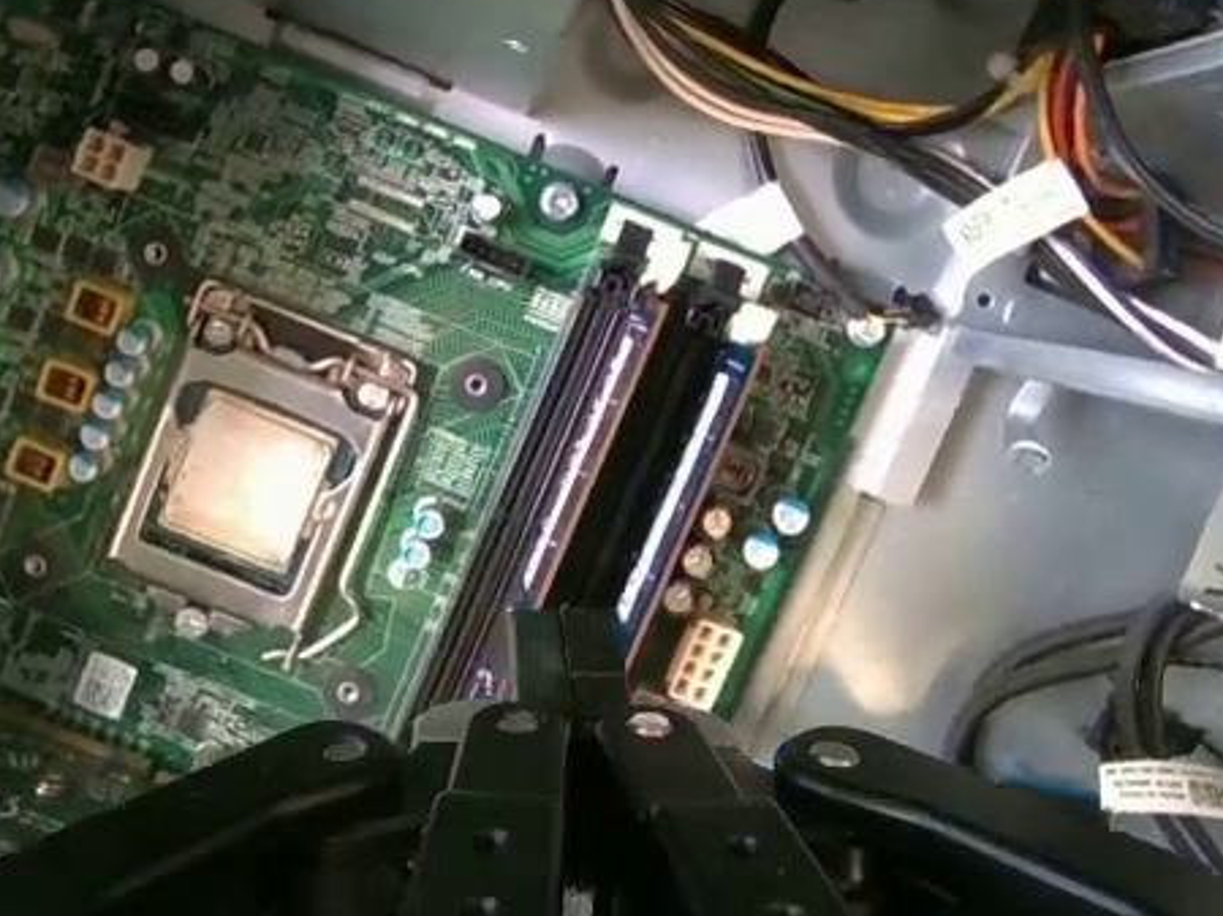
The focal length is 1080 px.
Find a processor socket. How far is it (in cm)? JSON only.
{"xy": [270, 458], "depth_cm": 23.2}
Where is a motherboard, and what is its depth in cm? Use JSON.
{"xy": [191, 379], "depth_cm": 23.2}
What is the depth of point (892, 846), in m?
0.10
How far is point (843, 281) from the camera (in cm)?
23.1
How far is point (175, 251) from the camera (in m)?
0.23
